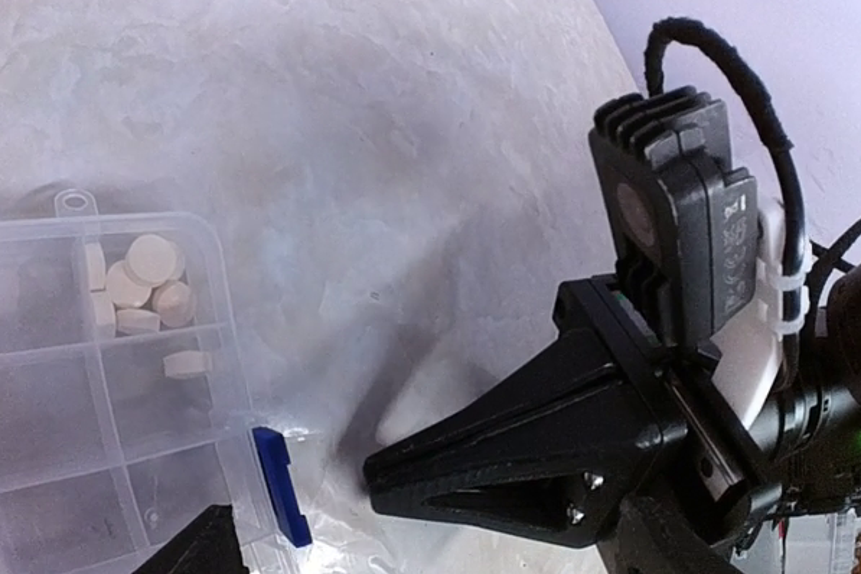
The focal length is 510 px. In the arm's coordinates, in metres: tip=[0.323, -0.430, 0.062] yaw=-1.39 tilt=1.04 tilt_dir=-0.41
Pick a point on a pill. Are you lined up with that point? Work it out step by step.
Pill: pixel (127, 294)
Where the gripper would land if it went straight down: (296, 509)
Offset right in the image ≈ -0.053 m
Offset up in the image ≈ 0.051 m
Image right, in the arm's axes = (cos(yaw), sin(yaw)) = (cos(-1.39), sin(-1.39)) = (0.180, -0.984)
Image up, in the arm's axes = (-sin(yaw), cos(yaw)) = (0.984, 0.180)
Move = offset right × image right + offset up × image up = -0.053 × (0.180, -0.984) + 0.051 × (0.984, 0.180) = (0.041, 0.061) m
New position = tip + move = (0.323, -0.430) + (0.041, 0.061) = (0.364, -0.369) m
Length of the move = √(0.041² + 0.061²) = 0.073 m
Lined up (within 0.02 m)? 0.073 ≥ 0.02, so no
